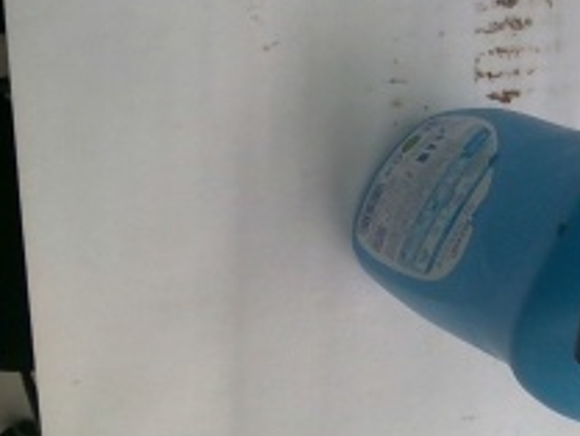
Prompt: How far away from the viewer does pixel (184, 218) sit? Tell me briefly.
Response: The depth is 11.5 in.

Prompt: What's the distance from my viewpoint to pixel (328, 323)? Tell me briefly.
Response: It's 12.3 in away.

Prompt: pixel (503, 120) or pixel (556, 73) nearer to camera
Tell me briefly.
Response: Pixel (503, 120), it seems.

Prompt: Pixel (201, 23) is how far from the camera? Tell me briefly.
Response: About 11.0 in from the camera.

Prompt: From the camera, how far is pixel (334, 112)? Tell me briefly.
Response: Roughly 11.7 in.

Prompt: depth from camera for pixel (242, 298)
Tell me briefly.
Response: Looks like 12.0 in.

